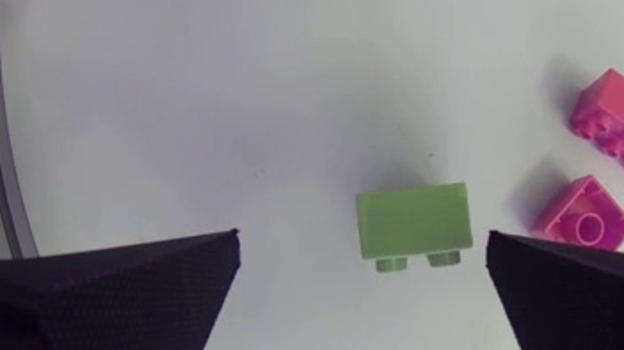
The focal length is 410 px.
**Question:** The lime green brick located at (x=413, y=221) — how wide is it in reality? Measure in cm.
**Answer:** 1.8 centimeters

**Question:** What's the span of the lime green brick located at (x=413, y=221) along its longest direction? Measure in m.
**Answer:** 0.031 meters

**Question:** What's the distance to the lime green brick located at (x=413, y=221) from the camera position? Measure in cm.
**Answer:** 11.0 centimeters

